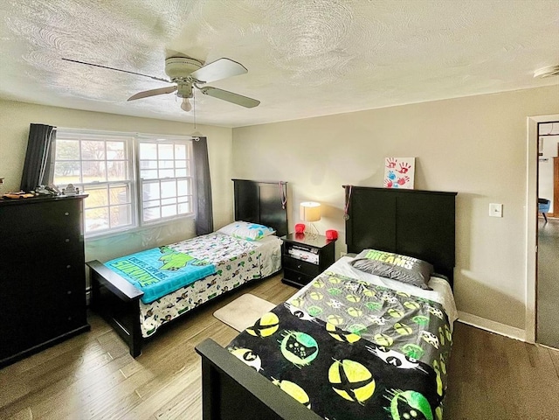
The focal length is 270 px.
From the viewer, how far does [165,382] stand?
6.88 ft

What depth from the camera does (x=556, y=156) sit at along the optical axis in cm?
714

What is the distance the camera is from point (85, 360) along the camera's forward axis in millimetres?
2332

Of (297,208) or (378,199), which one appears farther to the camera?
(297,208)

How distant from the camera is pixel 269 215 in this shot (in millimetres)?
4336

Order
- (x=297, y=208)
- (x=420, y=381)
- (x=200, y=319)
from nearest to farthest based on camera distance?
(x=420, y=381), (x=200, y=319), (x=297, y=208)

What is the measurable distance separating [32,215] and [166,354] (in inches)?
67.7

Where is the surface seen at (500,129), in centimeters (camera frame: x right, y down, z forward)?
(205, -75, 247)

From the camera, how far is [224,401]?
1.45 metres

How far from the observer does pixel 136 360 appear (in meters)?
2.35

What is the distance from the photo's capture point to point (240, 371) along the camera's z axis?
1369 millimetres

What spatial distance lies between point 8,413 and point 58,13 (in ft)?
8.25

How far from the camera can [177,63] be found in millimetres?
1547

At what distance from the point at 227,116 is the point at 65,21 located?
2.55 meters

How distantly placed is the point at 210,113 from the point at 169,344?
2660 millimetres

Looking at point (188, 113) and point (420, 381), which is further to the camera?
point (188, 113)

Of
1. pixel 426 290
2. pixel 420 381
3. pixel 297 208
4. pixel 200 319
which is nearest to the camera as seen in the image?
pixel 420 381

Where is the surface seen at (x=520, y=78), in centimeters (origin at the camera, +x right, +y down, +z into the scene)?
(185, -101, 205)

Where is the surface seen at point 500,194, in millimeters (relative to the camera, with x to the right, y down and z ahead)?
(2095, -145, 2521)

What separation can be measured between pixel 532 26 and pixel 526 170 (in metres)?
1.61

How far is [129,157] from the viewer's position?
11.8ft

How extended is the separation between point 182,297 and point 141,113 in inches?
91.4

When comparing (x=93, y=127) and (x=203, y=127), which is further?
(x=203, y=127)
